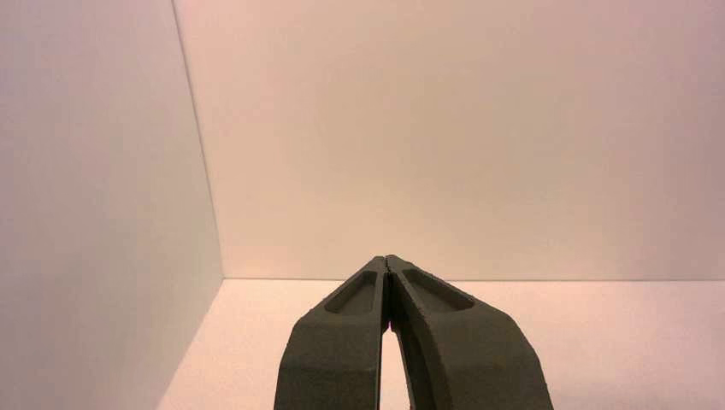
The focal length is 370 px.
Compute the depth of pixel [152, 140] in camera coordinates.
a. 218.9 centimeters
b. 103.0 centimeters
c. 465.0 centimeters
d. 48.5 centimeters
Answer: d
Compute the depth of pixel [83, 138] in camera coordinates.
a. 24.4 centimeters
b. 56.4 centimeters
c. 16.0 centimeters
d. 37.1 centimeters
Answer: d
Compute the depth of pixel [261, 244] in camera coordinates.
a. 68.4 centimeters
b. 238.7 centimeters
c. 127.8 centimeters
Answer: a
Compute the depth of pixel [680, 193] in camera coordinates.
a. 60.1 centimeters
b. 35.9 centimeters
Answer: a
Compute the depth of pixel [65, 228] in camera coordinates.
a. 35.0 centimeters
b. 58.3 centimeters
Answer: a
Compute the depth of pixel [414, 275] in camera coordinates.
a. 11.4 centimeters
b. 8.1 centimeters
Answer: a
